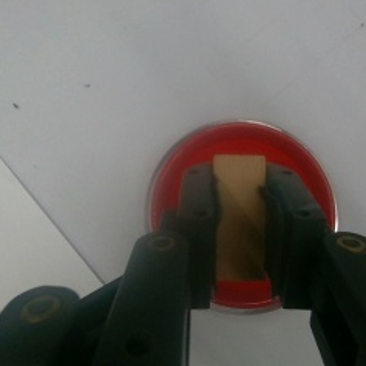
more remote of the spot at pixel (247, 196) and the spot at pixel (163, 93): spot at pixel (163, 93)
how much farther the spot at pixel (8, 24) is than the spot at pixel (156, 198) (mm): 29
point-to-point distance the spot at pixel (129, 213)–the spot at pixel (247, 196) (mm): 69
camera range to the spot at pixel (111, 107) (mm): 158
estimated depth of the spot at pixel (243, 291) (mm): 129
3D distance between the spot at pixel (156, 198) and the spot at pixel (163, 93) (mm): 54
